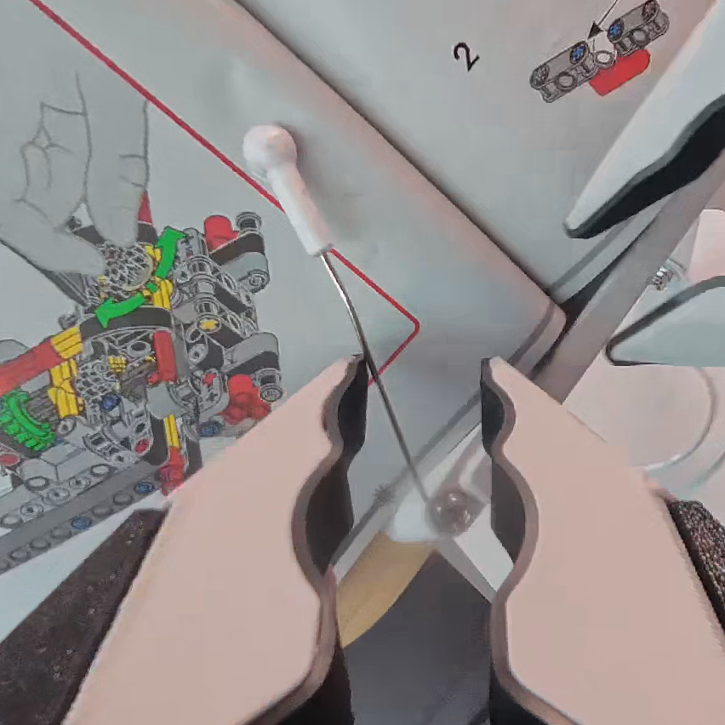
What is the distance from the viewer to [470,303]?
15.8 centimetres

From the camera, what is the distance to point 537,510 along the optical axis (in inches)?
3.60

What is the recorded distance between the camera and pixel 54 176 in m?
0.14

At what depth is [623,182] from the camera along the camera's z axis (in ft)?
0.41

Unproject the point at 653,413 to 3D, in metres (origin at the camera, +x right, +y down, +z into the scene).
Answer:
(0.141, 0.025, 0.312)

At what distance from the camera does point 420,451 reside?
6.55 inches

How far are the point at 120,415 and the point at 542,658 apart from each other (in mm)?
113

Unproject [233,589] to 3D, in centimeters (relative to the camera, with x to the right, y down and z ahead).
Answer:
(-1.5, 2.7, 8.2)

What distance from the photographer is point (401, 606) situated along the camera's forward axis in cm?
35.5

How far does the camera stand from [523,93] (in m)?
0.15

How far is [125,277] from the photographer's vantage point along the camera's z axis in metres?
0.15

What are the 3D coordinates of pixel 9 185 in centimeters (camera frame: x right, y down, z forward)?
(-6.5, -3.2, 14.2)

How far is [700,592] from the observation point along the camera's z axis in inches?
2.97
